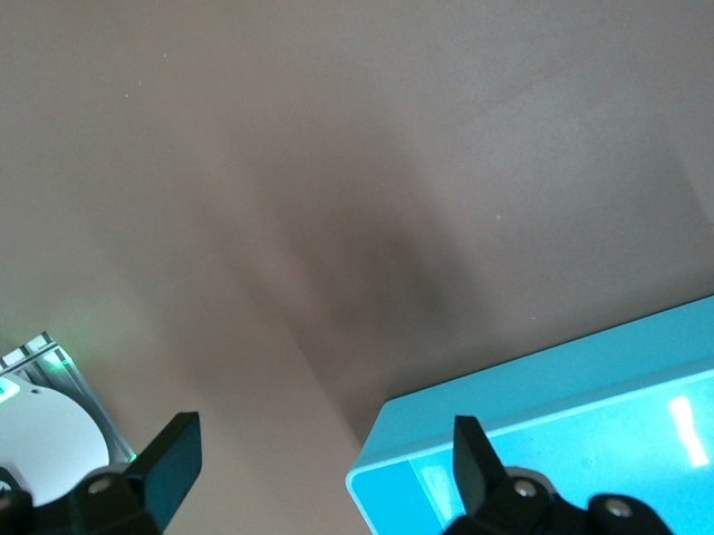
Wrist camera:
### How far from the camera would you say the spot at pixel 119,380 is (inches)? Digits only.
18.2

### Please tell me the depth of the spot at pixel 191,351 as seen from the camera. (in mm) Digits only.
431

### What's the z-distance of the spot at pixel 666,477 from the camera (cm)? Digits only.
36.4

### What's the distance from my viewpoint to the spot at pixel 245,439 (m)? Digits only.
0.448

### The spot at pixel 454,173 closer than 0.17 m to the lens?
no

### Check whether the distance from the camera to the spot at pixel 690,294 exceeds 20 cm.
yes

